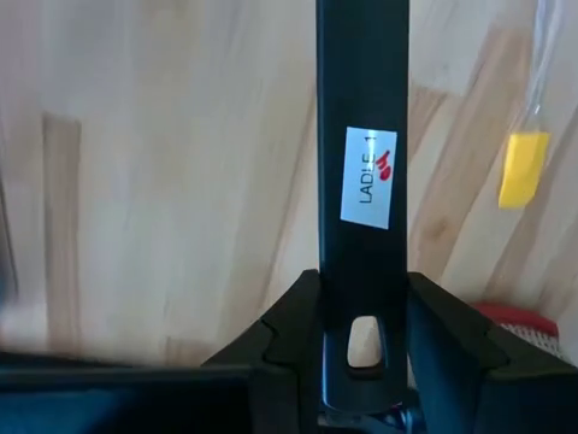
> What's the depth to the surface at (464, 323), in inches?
2.8
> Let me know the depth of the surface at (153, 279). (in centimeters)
31.6
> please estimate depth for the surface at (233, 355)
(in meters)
0.063
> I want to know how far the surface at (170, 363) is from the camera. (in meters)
0.354
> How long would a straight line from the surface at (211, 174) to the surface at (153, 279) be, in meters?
0.100
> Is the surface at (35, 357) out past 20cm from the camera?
Yes.
